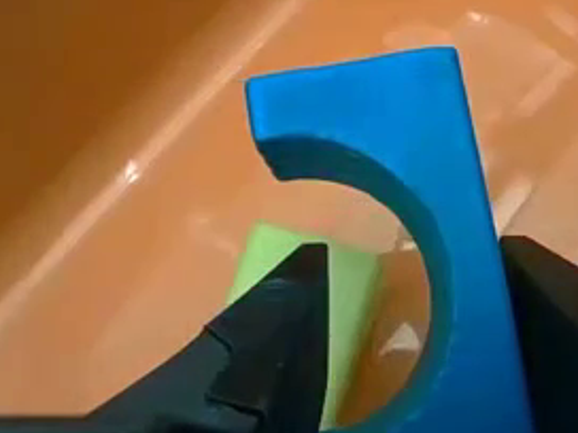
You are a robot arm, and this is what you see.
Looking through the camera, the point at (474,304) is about 9.0 cm away.
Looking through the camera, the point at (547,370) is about 8.0 cm away.
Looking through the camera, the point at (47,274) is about 18.9 cm away.
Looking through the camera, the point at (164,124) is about 19.5 cm away.
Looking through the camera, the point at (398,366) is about 16.8 cm away.
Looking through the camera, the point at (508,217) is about 17.4 cm away.
